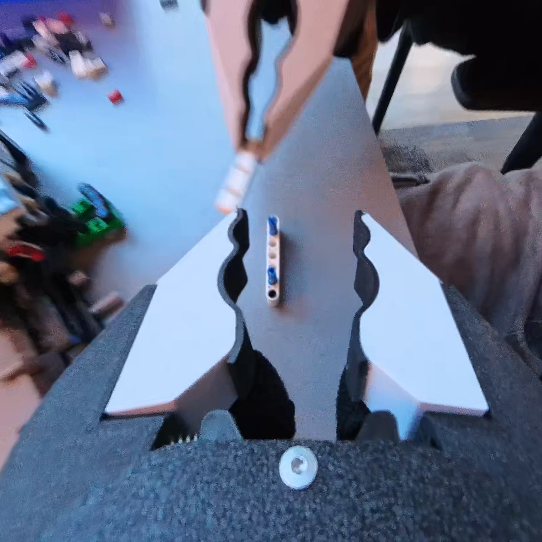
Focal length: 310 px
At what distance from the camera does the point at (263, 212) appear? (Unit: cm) 22.0 cm.
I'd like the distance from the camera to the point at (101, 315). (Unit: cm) 20.2 cm.
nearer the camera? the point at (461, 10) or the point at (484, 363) The point at (484, 363).
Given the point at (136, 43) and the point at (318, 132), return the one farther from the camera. The point at (136, 43).
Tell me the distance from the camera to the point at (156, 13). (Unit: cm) 29.9 cm.
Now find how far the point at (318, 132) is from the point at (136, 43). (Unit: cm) 19.0 cm.
